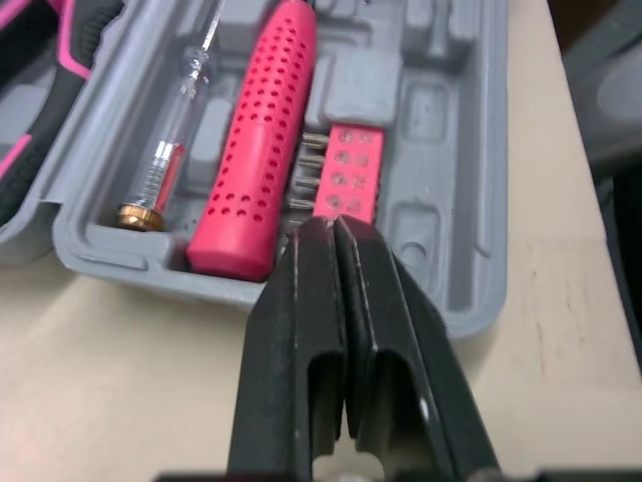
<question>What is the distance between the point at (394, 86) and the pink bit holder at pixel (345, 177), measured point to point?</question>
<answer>The distance is about 36 millimeters.</answer>
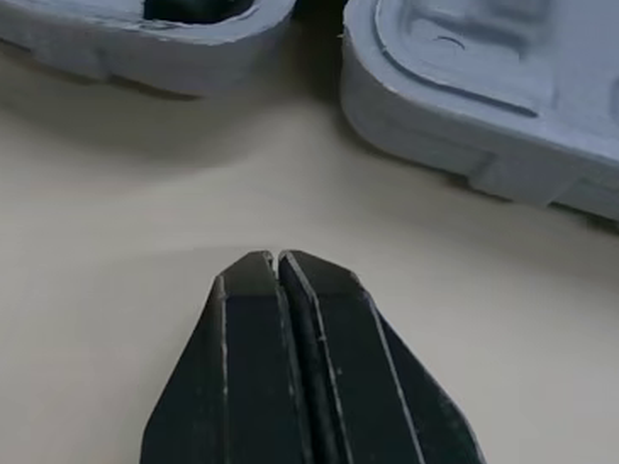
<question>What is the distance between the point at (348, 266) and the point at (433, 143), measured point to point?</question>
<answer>The distance is about 24 millimeters.</answer>
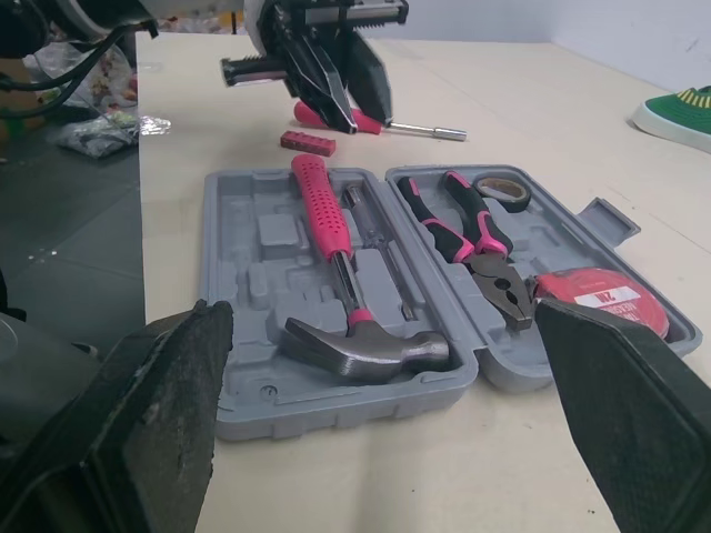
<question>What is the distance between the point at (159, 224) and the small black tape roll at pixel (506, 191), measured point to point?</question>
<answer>The distance is about 253 millimeters.</answer>
